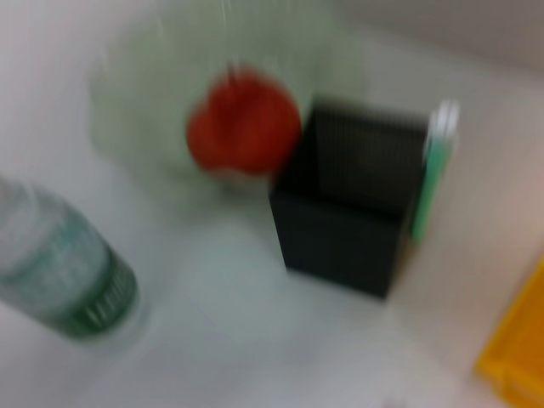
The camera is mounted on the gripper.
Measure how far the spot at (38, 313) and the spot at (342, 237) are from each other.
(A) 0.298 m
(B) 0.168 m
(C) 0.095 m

(B)

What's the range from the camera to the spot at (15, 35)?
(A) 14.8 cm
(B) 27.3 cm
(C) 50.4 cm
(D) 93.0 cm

(C)

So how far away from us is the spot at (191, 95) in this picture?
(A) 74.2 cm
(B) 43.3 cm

(B)

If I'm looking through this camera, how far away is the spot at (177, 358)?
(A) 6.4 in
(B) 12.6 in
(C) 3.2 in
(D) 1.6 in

(B)

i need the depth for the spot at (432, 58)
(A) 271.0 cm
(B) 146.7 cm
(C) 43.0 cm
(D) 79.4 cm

(C)

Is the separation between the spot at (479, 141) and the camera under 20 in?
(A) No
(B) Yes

(B)

